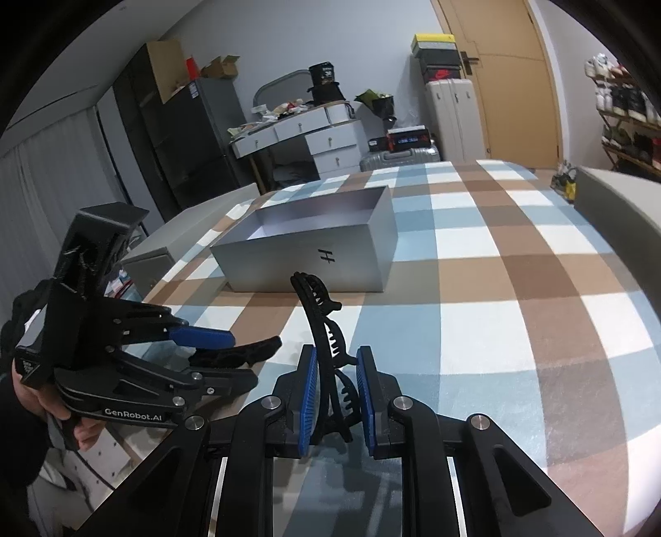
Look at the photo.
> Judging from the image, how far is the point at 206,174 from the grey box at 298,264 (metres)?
2.199 m
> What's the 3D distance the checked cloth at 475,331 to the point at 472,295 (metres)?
0.036 m
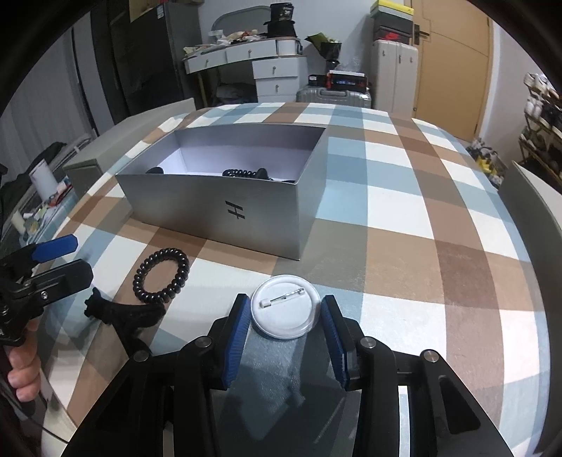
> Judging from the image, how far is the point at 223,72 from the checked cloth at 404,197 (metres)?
2.254 m
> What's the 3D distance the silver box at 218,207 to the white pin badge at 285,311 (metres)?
0.080 m
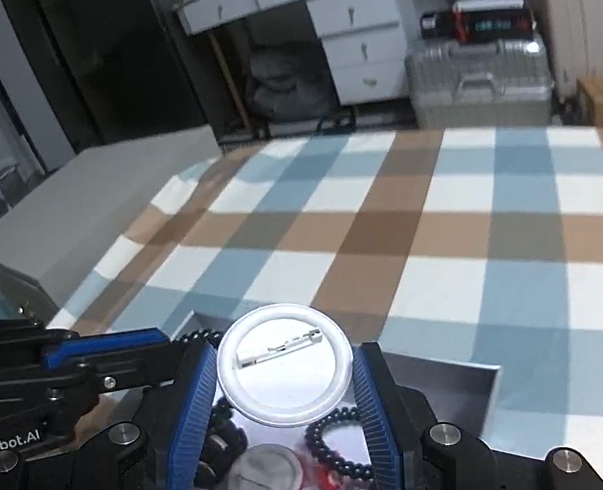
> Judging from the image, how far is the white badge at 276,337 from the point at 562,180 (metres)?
0.346 m
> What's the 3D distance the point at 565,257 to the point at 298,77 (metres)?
1.763 m
